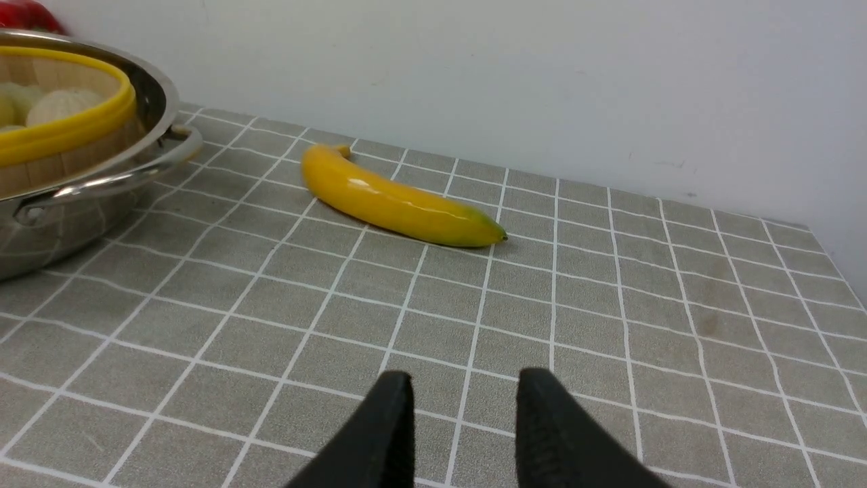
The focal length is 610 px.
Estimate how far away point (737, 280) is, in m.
0.489
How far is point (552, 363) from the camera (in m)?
0.377
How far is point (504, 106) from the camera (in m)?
0.575
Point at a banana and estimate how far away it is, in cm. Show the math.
Pixel: (399, 199)
Endpoints: (302, 159), (485, 247)
Apparent span = sqrt((485 - 302)^2 + (247 - 159)^2) = 203 px
True span: about 16.8 cm
Depth = focal length * true span / apparent span = 610 * 16.8 / 203 = 50.5 cm
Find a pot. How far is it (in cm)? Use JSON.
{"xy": [82, 204], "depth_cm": 36.2}
